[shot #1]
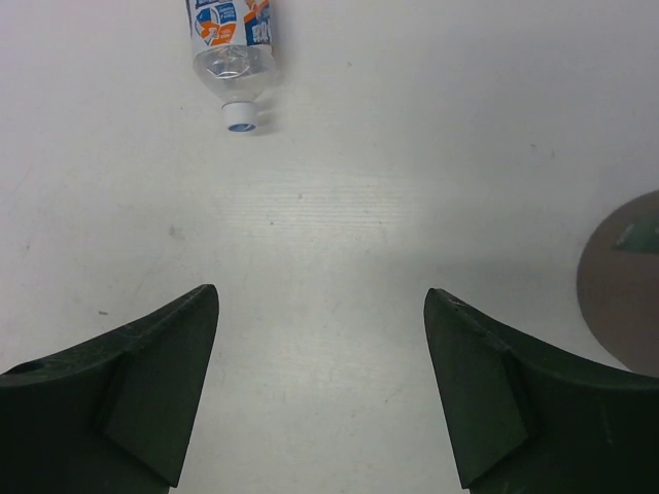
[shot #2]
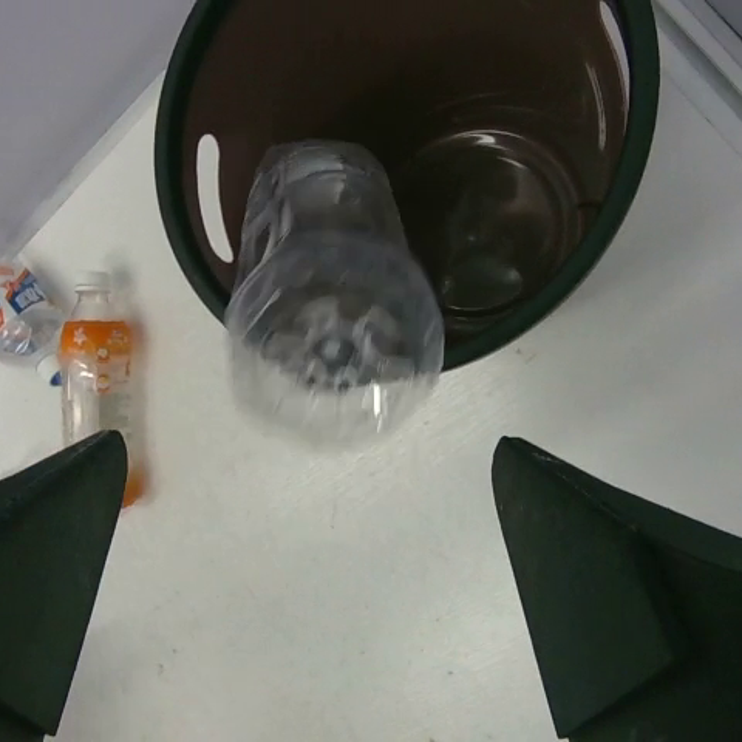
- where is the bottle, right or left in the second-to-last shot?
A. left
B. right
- A
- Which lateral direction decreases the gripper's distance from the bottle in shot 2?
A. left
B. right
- A
